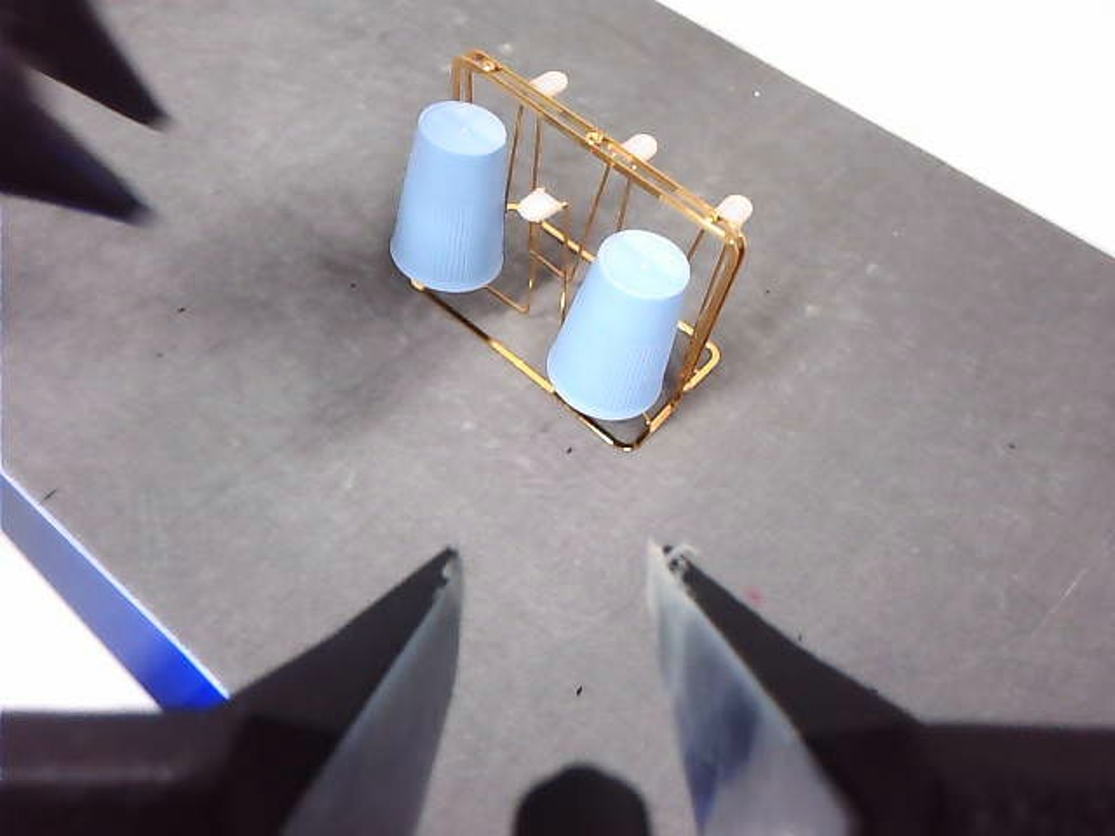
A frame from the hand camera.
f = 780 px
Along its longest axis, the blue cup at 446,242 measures 12.2 cm.
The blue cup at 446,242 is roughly 6.6 cm across.
